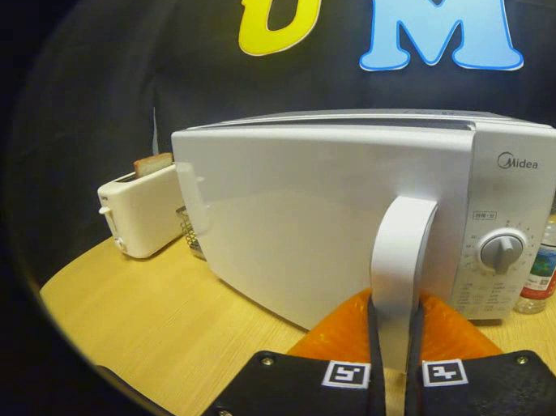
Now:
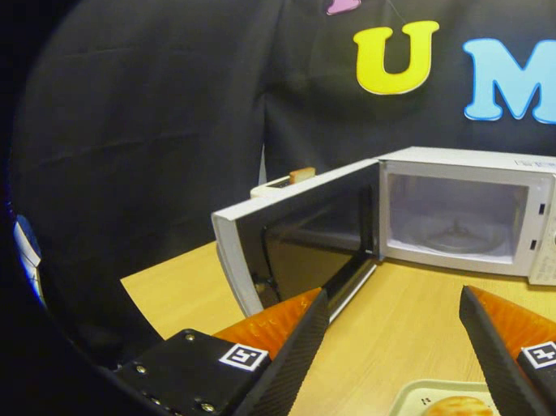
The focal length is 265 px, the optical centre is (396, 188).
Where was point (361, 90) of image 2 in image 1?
[241, 54]
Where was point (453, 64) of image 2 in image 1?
[350, 10]
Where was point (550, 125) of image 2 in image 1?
[478, 70]
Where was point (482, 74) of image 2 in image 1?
[384, 16]
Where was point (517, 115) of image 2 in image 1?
[430, 60]
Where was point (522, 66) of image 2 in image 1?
[437, 2]
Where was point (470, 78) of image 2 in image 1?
[368, 22]
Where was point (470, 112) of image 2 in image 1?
[367, 61]
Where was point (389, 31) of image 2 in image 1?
out of view
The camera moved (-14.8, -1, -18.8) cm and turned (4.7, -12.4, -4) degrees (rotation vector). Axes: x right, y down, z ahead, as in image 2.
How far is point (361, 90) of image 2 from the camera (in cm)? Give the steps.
In image 1: (241, 54)
Lens distortion: too large to triangulate
Depth by eye: about 85.9 cm
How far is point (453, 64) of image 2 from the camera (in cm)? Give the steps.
In image 1: (350, 10)
Lens distortion: too large to triangulate
Depth by eye: about 71.8 cm
